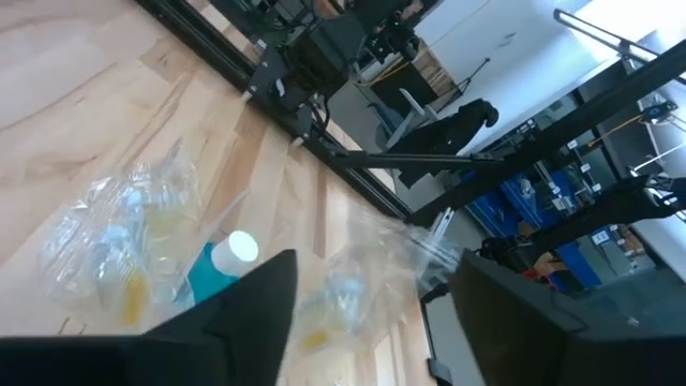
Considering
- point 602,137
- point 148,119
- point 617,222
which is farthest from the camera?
point 602,137

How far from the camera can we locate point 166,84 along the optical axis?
1.317 feet

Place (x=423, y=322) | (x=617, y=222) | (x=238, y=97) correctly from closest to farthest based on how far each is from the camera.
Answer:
(x=238, y=97) → (x=423, y=322) → (x=617, y=222)

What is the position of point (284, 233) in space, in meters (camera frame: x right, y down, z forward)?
(-0.073, 0.044, 0.419)

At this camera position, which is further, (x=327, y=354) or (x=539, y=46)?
(x=539, y=46)

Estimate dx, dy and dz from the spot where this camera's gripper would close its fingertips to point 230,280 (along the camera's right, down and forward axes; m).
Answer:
(-0.086, 0.037, 0.120)

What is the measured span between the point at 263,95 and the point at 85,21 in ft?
0.732

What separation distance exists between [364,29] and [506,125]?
4.411 meters

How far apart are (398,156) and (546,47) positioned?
4477 millimetres

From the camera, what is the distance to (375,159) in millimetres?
613

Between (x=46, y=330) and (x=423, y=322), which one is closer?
(x=46, y=330)

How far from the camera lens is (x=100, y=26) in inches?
14.55

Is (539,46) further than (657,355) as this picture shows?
Yes

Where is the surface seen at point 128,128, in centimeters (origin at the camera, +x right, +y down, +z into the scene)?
(-20.4, -6.4, 32.4)

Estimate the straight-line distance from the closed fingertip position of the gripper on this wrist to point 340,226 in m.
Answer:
0.425

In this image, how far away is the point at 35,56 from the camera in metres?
0.291

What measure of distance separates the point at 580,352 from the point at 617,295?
258.34 inches

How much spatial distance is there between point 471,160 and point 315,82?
0.994 ft

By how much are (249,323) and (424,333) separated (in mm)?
543

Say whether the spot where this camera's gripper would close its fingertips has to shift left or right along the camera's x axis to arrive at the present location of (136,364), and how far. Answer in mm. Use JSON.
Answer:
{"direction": "left", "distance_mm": 32}

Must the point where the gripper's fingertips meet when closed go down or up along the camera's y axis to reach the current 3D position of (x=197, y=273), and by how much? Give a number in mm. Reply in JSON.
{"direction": "down", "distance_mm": 32}

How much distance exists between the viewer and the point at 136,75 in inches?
14.63

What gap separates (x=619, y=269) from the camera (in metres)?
5.144

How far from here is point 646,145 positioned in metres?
4.719

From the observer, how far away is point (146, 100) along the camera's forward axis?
362 mm

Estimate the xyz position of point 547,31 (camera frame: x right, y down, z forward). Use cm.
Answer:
(237.1, -193.2, 403.4)

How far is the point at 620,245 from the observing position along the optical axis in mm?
5104
